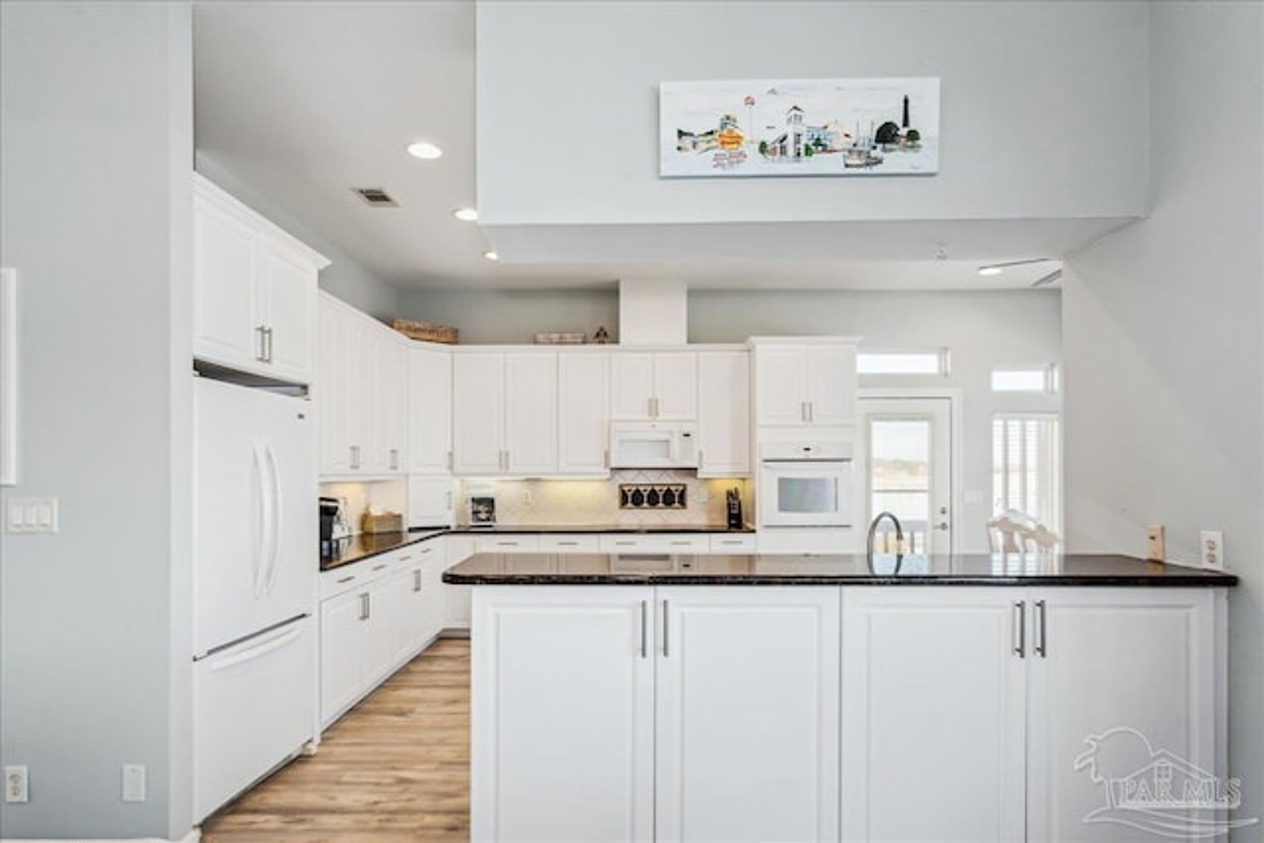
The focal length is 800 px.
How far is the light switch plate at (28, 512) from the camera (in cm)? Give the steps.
Endpoints: (4, 514), (59, 514)
True span ≈ 17.4 cm
Apparent span = 59 − 4 = 55 px
Distance from the camera = focal length × true span / apparent span = 800 × 17.4 / 55 = 253.1 cm
